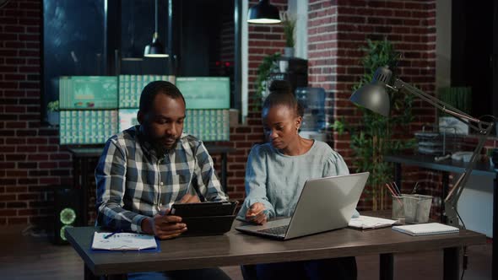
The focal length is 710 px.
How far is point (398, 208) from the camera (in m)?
3.072
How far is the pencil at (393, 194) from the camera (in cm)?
307.4
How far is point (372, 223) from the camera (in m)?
2.945
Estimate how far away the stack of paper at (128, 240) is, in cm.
248.8
